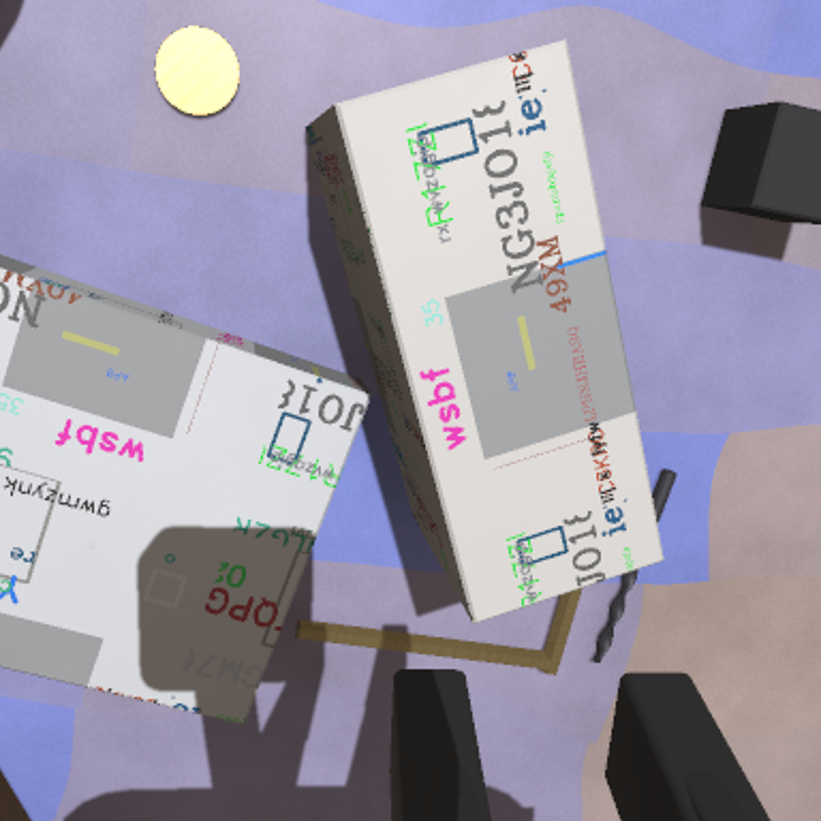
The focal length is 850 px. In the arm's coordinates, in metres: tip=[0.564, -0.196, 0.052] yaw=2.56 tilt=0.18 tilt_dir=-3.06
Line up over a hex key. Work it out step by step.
Hex key: pixel (454, 646)
Going straight down, the gripper lands at: (355, 406)
Error right in the image ≈ 0.034 m
Error up in the image ≈ -0.078 m
Image right, in the arm's axes = (cos(yaw), sin(yaw)) = (cos(2.56), sin(2.56)) = (-0.836, 0.549)
Image up, in the arm's axes = (-sin(yaw), cos(yaw)) = (-0.549, -0.836)
Move = error right * image right + error up * image up = 0.034 * (-0.836, 0.549) + (-0.078) * (-0.549, -0.836) = (0.014, 0.084) m
Target = tip + move = (0.564, -0.196) + (0.014, 0.084) = (0.578, -0.112) m
Distance to move = sqrt(0.014^2 + 0.084^2) = 0.085 m
Already lined up (within 0.02 m)? 0.085 >= 0.02, so no
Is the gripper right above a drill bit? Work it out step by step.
Drill bit: pixel (631, 580)
Going straight down, the gripper lands at: (355, 406)
Error right in the image ≈ 0.089 m
Error up in the image ≈ -0.061 m
Image right, in the arm's axes = (cos(yaw), sin(yaw)) = (cos(2.56), sin(2.56)) = (-0.836, 0.549)
Image up, in the arm's axes = (-sin(yaw), cos(yaw)) = (-0.549, -0.836)
Move = error right * image right + error up * image up = 0.089 * (-0.836, 0.549) + (-0.061) * (-0.549, -0.836) = (-0.041, 0.100) m
Target = tip + move = (0.564, -0.196) + (-0.041, 0.100) = (0.523, -0.096) m
Distance to move = sqrt((-0.041)^2 + 0.100^2) = 0.108 m
Lined up (within 0.02 m)? 0.108 >= 0.02, so no
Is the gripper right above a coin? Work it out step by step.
Coin: pixel (197, 71)
Going straight down, the gripper lands at: (355, 406)
Error right in the image ≈ -0.038 m
Error up in the image ≈ 0.080 m
Image right, in the arm's axes = (cos(yaw), sin(yaw)) = (cos(2.56), sin(2.56)) = (-0.836, 0.549)
Image up, in the arm's axes = (-sin(yaw), cos(yaw)) = (-0.549, -0.836)
Move = error right * image right + error up * image up = -0.038 * (-0.836, 0.549) + 0.080 * (-0.549, -0.836) = (-0.012, -0.088) m
Target = tip + move = (0.564, -0.196) + (-0.012, -0.088) = (0.552, -0.284) m
Distance to move = sqrt((-0.012)^2 + (-0.088)^2) = 0.089 m
Lined up (within 0.02 m)? 0.089 >= 0.02, so no
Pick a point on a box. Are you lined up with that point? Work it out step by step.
Box: pixel (492, 326)
Going straight down, the gripper lands at: (355, 406)
Error right in the image ≈ 0.020 m
Error up in the image ≈ 0.028 m
Image right, in the arm's axes = (cos(yaw), sin(yaw)) = (cos(2.56), sin(2.56)) = (-0.836, 0.549)
Image up, in the arm's axes = (-sin(yaw), cos(yaw)) = (-0.549, -0.836)
Move = error right * image right + error up * image up = 0.020 * (-0.836, 0.549) + 0.028 * (-0.549, -0.836) = (-0.032, -0.012) m
Target = tip + move = (0.564, -0.196) + (-0.032, -0.012) = (0.532, -0.208) m
Distance to move = sqrt((-0.032)^2 + (-0.012)^2) = 0.034 m
Lined up (within 0.02 m)? 0.034 >= 0.02, so no
